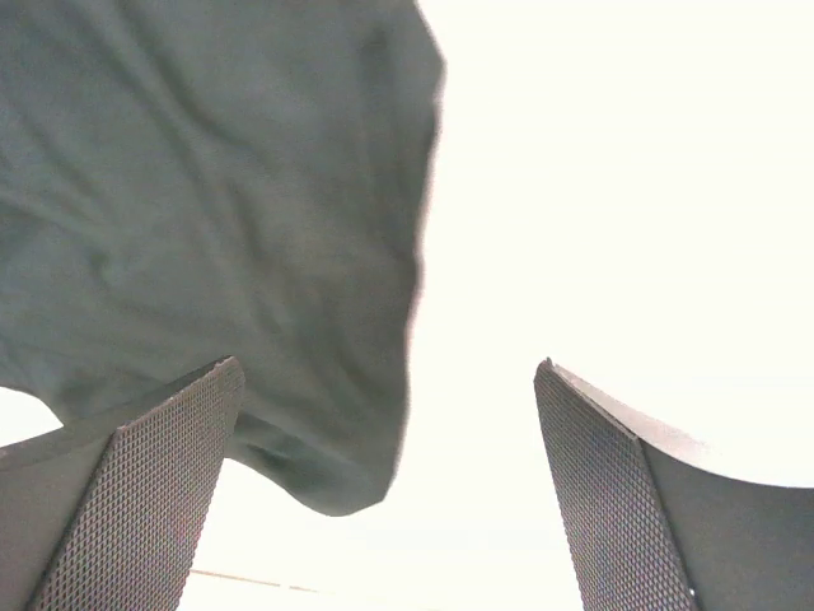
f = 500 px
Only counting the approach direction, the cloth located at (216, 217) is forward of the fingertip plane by 97 mm.
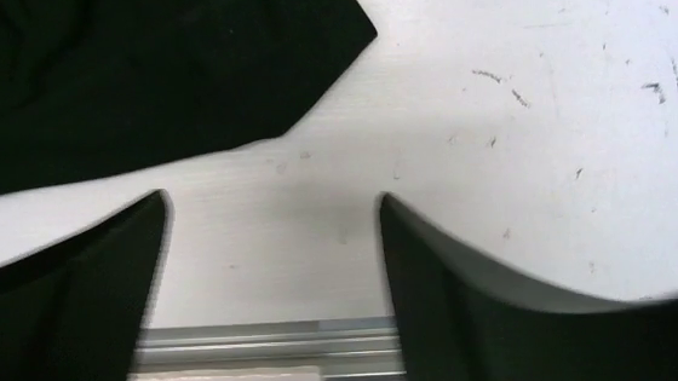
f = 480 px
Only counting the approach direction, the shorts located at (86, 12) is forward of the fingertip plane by 119 mm.
